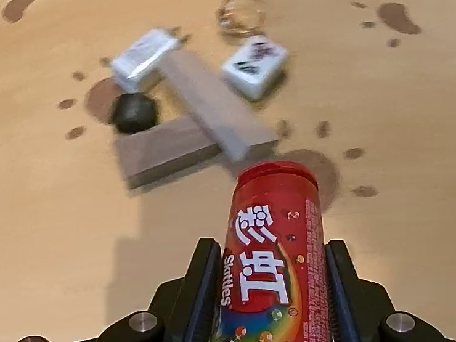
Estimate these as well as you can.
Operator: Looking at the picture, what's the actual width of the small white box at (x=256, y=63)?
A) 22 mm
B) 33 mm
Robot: B
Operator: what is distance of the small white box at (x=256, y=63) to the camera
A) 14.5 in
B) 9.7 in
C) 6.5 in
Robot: B
